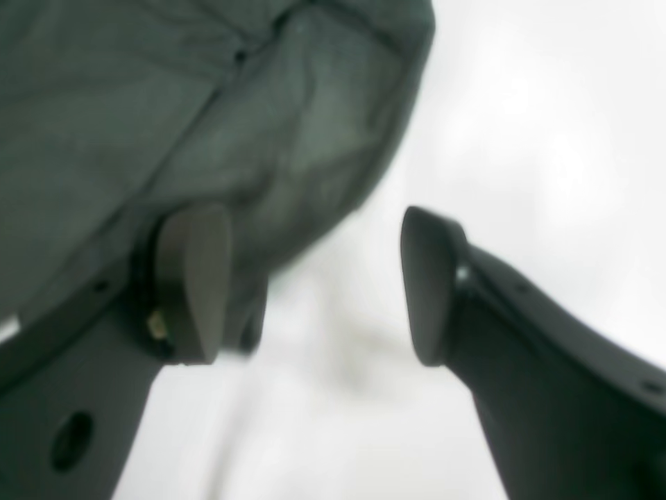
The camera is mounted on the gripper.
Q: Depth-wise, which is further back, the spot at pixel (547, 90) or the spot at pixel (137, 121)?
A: the spot at pixel (137, 121)
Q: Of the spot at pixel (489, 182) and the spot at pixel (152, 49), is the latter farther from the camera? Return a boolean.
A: true
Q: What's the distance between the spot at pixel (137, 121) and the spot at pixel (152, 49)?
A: 5.9 centimeters
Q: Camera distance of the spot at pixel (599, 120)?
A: 20.5 centimeters
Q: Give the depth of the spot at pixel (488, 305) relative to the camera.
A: 7.6 centimeters
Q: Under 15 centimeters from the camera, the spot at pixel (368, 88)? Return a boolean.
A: false
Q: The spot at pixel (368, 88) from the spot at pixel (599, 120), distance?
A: 12.4 centimeters
